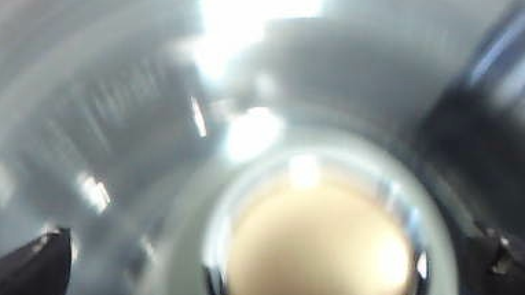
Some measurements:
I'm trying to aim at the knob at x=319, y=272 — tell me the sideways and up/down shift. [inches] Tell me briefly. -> Approximately 0.4 inches to the right and 0.2 inches down.
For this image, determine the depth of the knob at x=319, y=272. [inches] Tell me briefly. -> Estimated at 5.1 inches.
